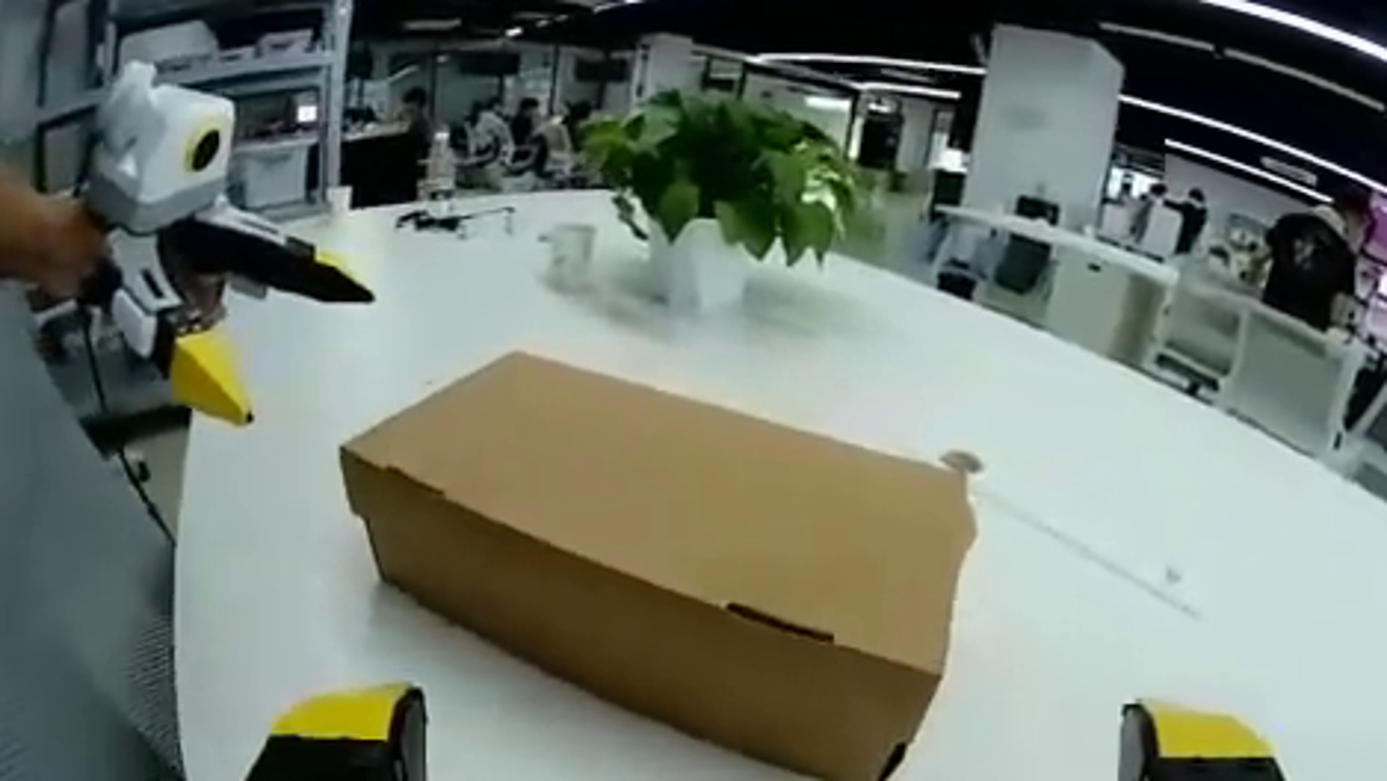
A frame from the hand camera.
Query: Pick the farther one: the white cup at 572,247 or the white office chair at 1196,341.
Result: the white office chair
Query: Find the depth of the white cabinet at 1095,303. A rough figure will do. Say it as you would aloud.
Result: two hundred eighty-three centimetres
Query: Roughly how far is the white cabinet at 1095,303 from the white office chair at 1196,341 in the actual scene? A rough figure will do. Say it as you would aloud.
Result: fifty-nine centimetres
